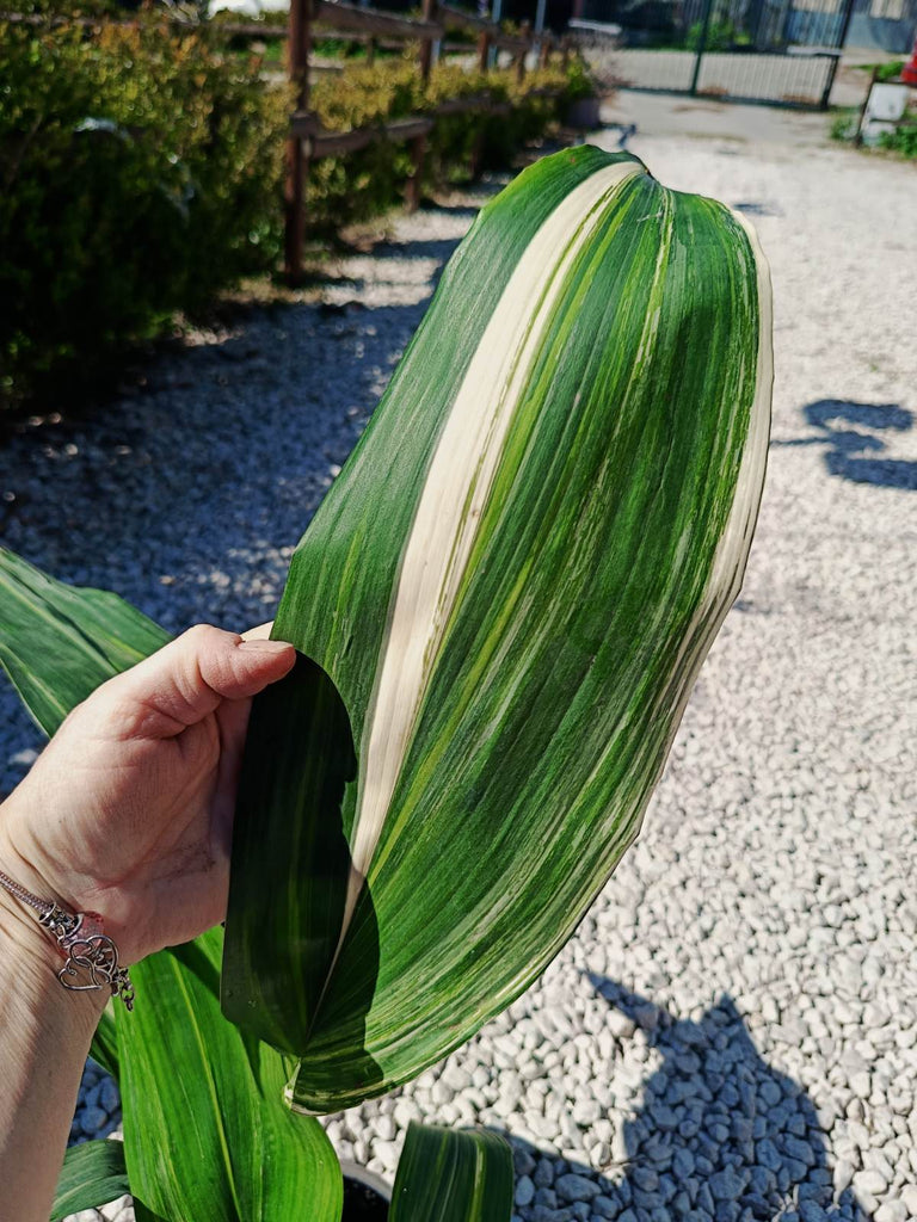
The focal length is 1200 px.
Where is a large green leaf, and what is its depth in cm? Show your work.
Location: (503, 623)
Opposite edges: (312, 1108), (664, 191)
Size in pixels = √((664 − 312)² + (1108 − 191)²) = 982 px
Real size ≈ 34.0 cm
Distance = focal length × real size / size in pixels = 1200 × 34.0 / 982 = 41.5 cm
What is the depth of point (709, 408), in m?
0.387
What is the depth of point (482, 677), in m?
0.416
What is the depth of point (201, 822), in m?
0.532
